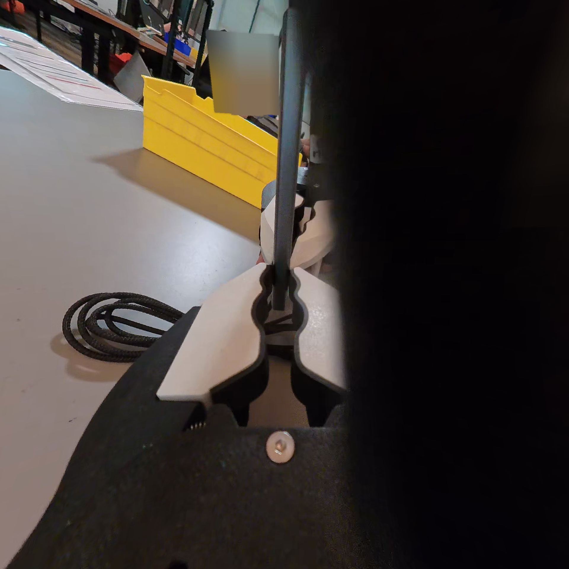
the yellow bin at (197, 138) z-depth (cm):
40.2
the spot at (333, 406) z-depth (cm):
6.7
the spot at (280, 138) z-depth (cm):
9.3
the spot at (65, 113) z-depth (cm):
37.4
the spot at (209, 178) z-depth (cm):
44.4
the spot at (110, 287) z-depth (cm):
19.5
